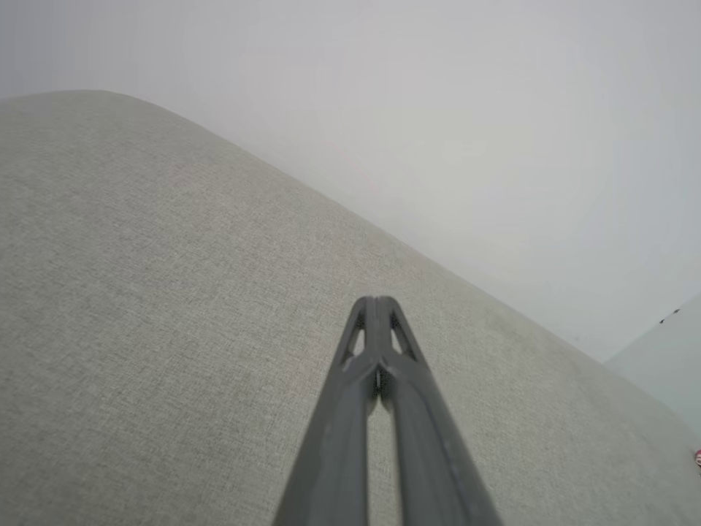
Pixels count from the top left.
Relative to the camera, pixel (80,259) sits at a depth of 23 centimetres.
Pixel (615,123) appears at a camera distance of 52 centimetres.
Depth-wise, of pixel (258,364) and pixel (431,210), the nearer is pixel (258,364).
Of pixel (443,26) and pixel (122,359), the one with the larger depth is pixel (443,26).
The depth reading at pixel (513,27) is 48 centimetres.
